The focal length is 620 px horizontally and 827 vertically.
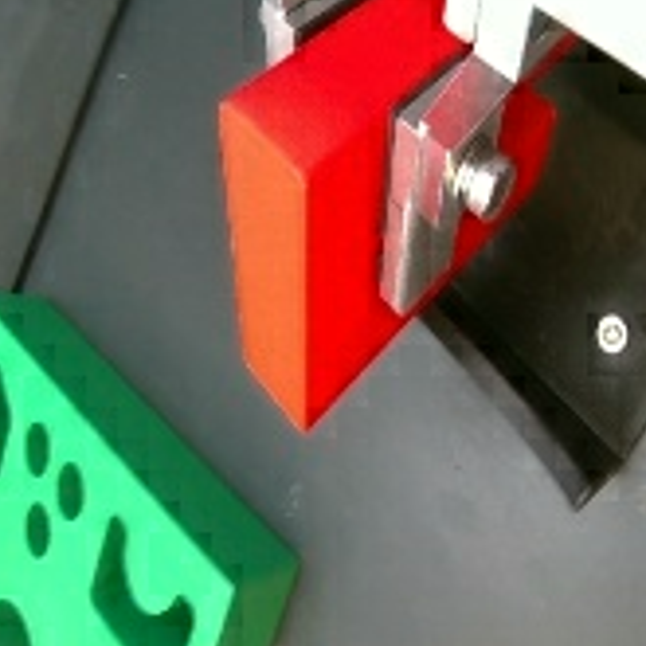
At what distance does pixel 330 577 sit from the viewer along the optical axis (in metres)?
0.28

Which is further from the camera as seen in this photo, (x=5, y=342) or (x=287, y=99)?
(x=5, y=342)

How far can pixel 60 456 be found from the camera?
30.8 cm

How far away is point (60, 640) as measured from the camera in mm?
301

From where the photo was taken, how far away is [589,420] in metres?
0.22

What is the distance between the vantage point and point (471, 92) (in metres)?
0.11

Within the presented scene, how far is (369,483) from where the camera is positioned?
27.1 cm

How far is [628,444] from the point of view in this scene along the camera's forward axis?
0.21m

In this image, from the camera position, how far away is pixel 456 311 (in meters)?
0.22

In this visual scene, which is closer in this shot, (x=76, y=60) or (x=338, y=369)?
(x=338, y=369)

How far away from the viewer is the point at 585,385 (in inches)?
8.60

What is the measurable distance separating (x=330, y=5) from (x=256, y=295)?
2.01 inches

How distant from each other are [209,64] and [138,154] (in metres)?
0.06

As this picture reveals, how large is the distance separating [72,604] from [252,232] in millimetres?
232

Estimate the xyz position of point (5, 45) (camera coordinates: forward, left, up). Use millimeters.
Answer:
(365, 188, 123)

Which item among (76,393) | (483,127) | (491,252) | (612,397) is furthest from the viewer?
(76,393)

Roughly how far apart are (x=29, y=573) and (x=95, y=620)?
2.17 inches

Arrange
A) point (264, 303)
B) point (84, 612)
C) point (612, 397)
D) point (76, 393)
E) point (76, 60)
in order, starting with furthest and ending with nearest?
point (76, 60), point (76, 393), point (84, 612), point (612, 397), point (264, 303)

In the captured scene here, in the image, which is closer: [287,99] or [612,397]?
[287,99]

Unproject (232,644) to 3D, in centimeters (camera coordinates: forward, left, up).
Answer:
(26.0, 3.9, -10.4)

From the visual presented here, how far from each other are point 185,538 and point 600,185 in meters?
0.20

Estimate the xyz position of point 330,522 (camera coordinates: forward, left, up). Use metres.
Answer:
(0.280, -0.004, -0.069)

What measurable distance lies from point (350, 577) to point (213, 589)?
2.44 inches
